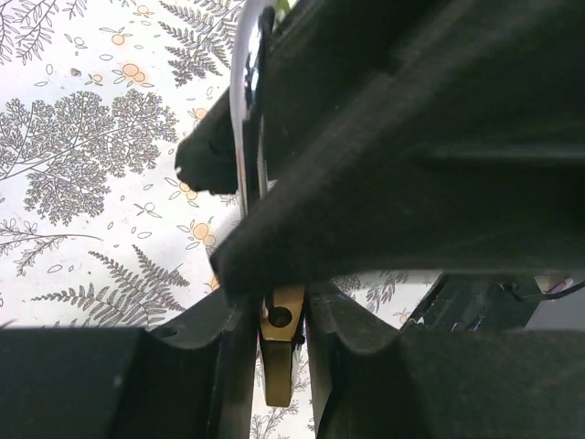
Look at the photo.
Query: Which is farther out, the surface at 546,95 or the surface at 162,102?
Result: surface at 162,102
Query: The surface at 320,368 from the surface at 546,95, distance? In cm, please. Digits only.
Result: 7.3
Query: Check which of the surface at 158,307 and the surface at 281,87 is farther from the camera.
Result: surface at 158,307
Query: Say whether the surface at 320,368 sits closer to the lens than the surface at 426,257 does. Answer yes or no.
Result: No.
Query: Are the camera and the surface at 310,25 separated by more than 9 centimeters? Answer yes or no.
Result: No.
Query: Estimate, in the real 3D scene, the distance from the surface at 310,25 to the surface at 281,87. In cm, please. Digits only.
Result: 1.2
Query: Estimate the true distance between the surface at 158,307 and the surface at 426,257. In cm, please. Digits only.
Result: 23.3
